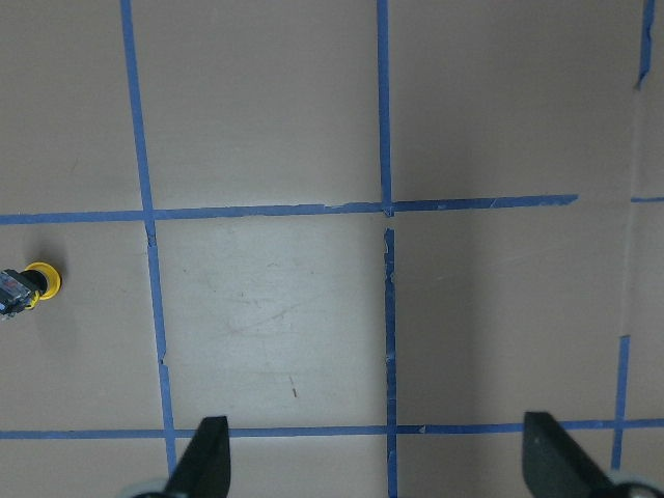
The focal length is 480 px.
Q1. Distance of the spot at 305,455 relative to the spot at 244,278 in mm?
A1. 207 mm.

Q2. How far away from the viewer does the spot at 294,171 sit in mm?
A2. 475 mm.

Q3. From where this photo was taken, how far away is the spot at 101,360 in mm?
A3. 513 mm.

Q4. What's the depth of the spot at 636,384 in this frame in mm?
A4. 504 mm.

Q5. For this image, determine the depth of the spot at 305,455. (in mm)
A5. 525 mm.

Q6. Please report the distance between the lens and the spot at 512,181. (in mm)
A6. 472 mm.

